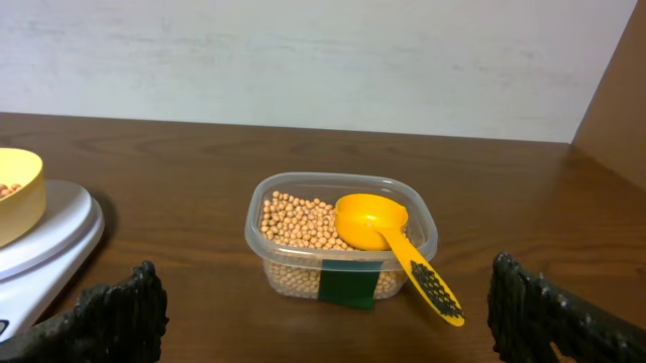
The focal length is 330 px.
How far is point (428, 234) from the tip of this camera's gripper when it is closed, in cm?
19.5

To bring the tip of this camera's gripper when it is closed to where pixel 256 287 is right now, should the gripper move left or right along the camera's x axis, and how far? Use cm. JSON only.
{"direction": "left", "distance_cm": 5.7}

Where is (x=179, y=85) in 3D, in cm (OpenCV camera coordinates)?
(-24.3, -16.3, 56.2)

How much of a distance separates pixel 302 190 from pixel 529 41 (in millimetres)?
530

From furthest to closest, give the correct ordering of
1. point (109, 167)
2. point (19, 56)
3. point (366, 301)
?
point (19, 56) → point (109, 167) → point (366, 301)

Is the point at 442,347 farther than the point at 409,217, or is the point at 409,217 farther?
the point at 409,217

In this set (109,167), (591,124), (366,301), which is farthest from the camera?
(591,124)

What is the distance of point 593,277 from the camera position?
0.348m

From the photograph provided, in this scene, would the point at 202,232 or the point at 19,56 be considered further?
the point at 19,56

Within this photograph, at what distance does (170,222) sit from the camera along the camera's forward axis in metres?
0.364

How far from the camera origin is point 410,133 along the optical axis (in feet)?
2.130

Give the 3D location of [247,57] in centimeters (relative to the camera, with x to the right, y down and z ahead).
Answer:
(-12.1, -20.5, 55.0)

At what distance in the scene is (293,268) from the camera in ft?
0.840

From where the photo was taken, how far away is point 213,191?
0.423 m

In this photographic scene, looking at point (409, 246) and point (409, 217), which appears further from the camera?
point (409, 217)

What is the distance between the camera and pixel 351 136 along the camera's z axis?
1.999ft

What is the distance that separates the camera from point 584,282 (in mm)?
339

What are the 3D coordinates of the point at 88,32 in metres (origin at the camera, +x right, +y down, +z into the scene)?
(-0.365, -0.232, 0.511)

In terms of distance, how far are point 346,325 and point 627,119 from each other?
2.120ft

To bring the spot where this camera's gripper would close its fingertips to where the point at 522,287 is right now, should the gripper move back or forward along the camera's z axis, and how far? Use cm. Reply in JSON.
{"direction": "back", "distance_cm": 1.7}

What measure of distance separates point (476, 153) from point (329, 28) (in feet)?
1.129

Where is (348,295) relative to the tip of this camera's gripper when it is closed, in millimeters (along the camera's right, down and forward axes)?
(25, 64, 183)

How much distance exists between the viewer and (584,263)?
36.6 centimetres

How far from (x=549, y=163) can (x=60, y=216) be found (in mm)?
720

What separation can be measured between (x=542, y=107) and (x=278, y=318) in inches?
25.89

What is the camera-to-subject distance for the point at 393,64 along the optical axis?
1.896ft

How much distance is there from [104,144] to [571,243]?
2.195 ft
